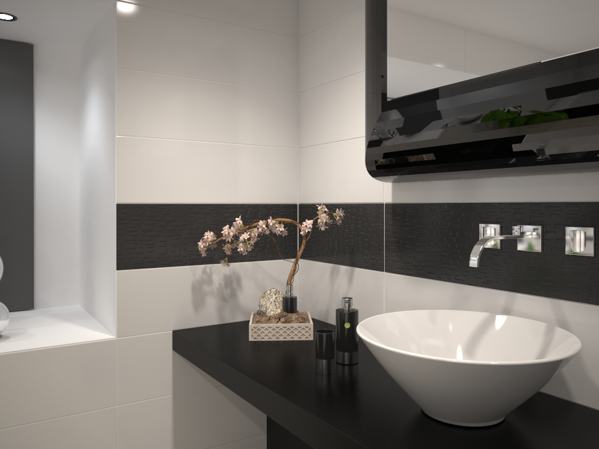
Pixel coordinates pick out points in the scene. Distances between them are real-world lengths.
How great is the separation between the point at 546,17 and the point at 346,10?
1209 mm

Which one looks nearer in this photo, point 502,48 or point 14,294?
point 502,48

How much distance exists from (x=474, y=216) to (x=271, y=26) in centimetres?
143

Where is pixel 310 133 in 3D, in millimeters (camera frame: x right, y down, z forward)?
(53, -365, 2539)

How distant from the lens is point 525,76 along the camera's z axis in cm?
128

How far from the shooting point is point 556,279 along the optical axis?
148 cm

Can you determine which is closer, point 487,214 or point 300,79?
point 487,214

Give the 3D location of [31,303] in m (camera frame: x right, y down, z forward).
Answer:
(-1.40, 0.50, 2.71)

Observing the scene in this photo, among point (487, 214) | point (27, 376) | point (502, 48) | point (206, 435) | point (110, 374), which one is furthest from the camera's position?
point (206, 435)

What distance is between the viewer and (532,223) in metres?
1.55

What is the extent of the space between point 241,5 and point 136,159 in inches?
35.4

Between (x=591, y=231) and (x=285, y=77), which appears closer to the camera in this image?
(x=591, y=231)

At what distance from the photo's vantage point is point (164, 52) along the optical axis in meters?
2.25

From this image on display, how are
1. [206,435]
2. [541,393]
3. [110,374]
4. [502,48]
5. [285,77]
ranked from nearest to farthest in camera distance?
1. [502,48]
2. [541,393]
3. [110,374]
4. [206,435]
5. [285,77]

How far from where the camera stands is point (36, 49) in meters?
2.74

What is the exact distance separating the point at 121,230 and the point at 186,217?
29cm

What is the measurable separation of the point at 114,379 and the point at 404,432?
53.8 inches

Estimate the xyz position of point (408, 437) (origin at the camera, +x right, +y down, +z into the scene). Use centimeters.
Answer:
(26, 54, 122)

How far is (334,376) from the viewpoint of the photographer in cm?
166

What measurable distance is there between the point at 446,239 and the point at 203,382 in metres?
1.29

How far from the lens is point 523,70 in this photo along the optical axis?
4.22 feet

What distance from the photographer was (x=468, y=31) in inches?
55.9

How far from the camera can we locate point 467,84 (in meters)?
1.43
